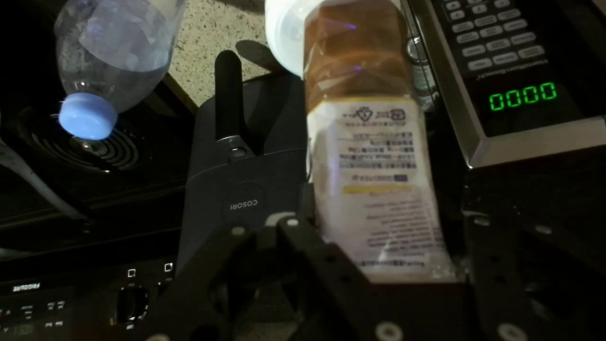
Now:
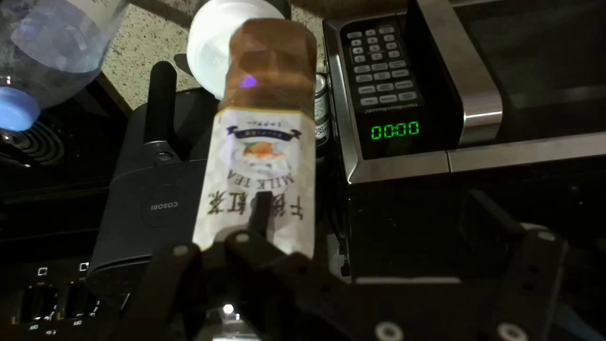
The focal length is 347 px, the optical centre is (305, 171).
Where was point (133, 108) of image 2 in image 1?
[199, 104]
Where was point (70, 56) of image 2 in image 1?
[139, 52]
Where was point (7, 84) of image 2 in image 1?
[82, 90]
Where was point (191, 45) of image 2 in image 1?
[271, 20]
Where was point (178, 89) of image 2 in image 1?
[243, 79]
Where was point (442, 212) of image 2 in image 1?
[587, 194]
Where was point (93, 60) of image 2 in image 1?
[163, 54]
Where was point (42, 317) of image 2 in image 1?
[136, 317]
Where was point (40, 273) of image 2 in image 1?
[129, 274]
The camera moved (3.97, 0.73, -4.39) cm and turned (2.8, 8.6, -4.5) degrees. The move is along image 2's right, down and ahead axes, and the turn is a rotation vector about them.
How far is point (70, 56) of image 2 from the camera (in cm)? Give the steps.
Match in image 1: (139, 52)
Lens distortion: small
Without the rotation = (139, 52) rotated by (-2.8, -8.6, 4.5) degrees = (84, 46)
Disparity in x = 84 - 70 = 14 px
Pixels from centre = 84 - 305 = -221 px
Depth = (focal length × move right - pixels from centre × move ahead) / disparity = (347 × 3.97 - (-221) × (-4.39)) / 14 = (1377.59 - 970.19) / 14 = 407.4 / 14 = 29.1 cm
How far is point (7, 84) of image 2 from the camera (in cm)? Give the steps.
Match in image 1: (82, 90)
Lens distortion: small
Without the rotation = (82, 90) rotated by (-2.8, -8.6, 4.5) degrees = (11, 78)
Disparity in y = 78 - 84 = -6 px, too small to triangulate
Depth by eye ≈ 25.7 cm
